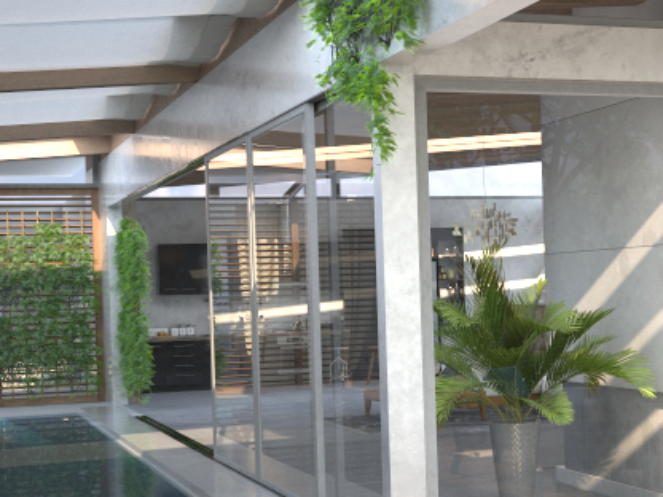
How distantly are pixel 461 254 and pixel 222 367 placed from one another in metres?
4.82

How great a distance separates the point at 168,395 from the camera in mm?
21425

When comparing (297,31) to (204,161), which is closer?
(297,31)

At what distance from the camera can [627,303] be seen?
832cm

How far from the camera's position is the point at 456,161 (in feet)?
26.5

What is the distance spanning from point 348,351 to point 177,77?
5.01 m

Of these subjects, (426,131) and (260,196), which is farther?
(260,196)

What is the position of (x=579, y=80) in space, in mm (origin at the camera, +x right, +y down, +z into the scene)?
(1455, -991, 8244)

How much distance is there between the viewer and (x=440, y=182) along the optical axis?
8.04 m

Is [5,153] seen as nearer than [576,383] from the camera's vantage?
No

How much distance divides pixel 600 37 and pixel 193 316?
50.2 feet

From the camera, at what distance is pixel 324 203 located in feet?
30.9

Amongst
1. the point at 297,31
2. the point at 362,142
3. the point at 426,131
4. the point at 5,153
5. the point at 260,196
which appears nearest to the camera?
the point at 426,131

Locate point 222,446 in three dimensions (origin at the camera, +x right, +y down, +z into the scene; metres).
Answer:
(-0.95, 1.74, 12.54)

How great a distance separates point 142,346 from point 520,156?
36.8 ft

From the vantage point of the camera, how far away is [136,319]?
734 inches

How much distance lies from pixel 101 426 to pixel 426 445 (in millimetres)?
9957

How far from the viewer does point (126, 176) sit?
707 inches

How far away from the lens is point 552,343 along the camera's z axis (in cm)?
819

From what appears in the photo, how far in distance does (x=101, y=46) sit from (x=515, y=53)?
4676 mm

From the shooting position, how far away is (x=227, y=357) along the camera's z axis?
482 inches

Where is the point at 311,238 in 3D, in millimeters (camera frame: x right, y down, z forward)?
(-125, -67, 9413)

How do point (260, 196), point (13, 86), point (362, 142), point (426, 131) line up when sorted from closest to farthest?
point (426, 131) → point (362, 142) → point (260, 196) → point (13, 86)
